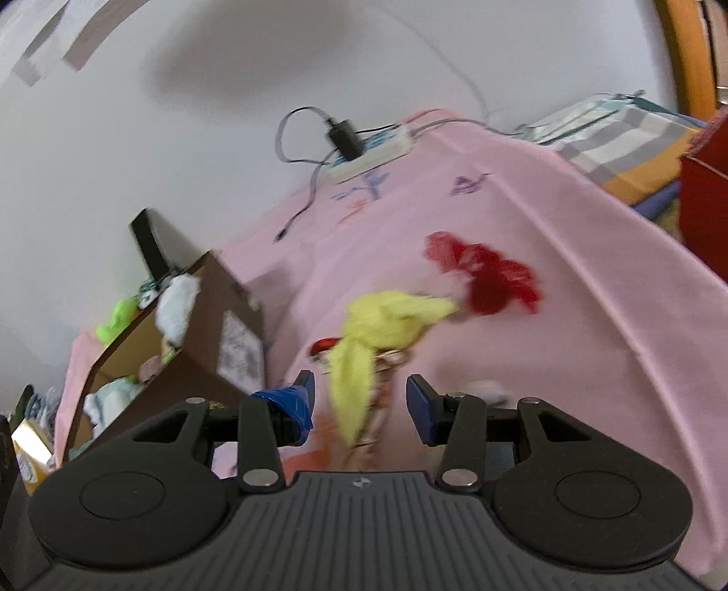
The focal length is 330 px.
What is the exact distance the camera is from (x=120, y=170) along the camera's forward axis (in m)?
0.559

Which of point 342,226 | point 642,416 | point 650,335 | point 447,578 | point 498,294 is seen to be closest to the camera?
point 447,578

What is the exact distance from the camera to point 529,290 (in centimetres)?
21.2

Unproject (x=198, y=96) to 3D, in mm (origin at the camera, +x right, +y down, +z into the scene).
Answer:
(-326, -394, 523)

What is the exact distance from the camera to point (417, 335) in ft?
0.885

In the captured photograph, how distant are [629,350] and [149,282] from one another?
82.5 centimetres

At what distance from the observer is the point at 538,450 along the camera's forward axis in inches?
2.39

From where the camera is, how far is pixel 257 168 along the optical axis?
644mm

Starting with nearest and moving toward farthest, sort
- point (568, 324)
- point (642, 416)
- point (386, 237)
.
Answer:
1. point (642, 416)
2. point (568, 324)
3. point (386, 237)

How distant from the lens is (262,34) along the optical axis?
1.571ft

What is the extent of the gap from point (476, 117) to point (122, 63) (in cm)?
77.2

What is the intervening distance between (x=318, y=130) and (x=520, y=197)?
1.525ft

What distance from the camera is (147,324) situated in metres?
0.416

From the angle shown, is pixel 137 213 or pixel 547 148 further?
pixel 137 213

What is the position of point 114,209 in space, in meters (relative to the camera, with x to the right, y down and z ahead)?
(-0.572, -0.199, 0.603)

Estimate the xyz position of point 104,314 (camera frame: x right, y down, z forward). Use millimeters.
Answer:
(-726, 52, 745)

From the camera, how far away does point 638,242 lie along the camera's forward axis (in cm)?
20.1

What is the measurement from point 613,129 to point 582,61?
1.174 feet

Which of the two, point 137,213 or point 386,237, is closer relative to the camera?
point 386,237

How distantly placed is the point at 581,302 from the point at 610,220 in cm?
9.4

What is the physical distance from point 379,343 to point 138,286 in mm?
762

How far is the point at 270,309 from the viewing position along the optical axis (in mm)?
427

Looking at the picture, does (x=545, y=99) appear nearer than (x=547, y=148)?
No
